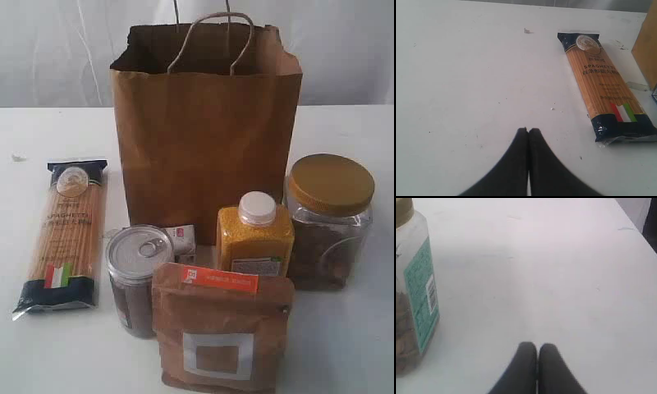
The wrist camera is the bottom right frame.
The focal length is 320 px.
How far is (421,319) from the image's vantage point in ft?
1.023

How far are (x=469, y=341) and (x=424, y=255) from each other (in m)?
0.105

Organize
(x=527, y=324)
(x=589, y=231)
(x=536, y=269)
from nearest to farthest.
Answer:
(x=527, y=324), (x=536, y=269), (x=589, y=231)

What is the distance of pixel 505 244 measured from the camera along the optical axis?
528 millimetres

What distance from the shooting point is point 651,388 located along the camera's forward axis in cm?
30.8

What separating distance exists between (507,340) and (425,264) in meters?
0.118

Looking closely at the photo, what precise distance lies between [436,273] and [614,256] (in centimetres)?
27.3

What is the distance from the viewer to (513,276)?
1.490 ft

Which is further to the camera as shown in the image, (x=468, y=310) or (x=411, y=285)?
(x=468, y=310)

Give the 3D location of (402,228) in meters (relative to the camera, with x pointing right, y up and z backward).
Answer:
(-0.097, 0.053, -0.257)

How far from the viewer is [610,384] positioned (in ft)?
1.020

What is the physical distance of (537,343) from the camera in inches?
13.83

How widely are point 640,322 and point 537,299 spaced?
128 mm

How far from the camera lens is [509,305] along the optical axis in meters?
0.402

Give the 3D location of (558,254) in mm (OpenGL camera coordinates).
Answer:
(51, 67, -509)

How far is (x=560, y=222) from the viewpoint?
605mm

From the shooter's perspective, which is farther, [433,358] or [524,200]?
[524,200]

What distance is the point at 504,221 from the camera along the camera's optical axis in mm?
598

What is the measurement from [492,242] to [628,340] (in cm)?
27.7

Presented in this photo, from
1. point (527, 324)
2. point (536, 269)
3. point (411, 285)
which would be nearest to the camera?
point (411, 285)

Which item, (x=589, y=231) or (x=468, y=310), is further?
(x=589, y=231)

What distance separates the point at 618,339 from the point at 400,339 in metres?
0.223

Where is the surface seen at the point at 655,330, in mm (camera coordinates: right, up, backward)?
(149, -40, -372)
